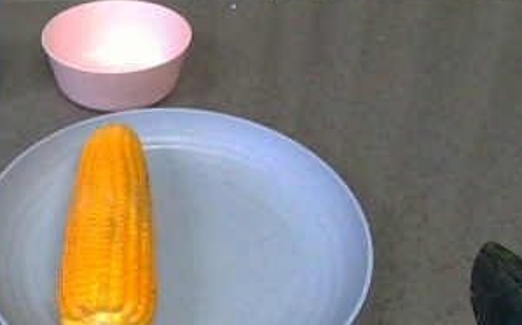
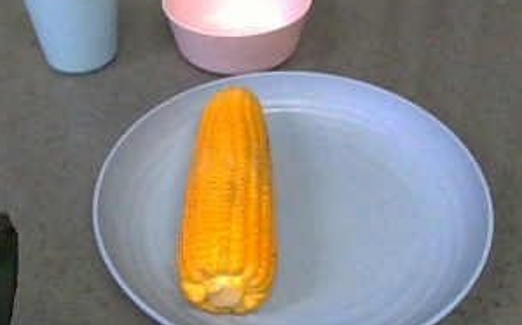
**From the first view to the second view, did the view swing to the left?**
yes

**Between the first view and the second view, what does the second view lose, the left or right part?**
right

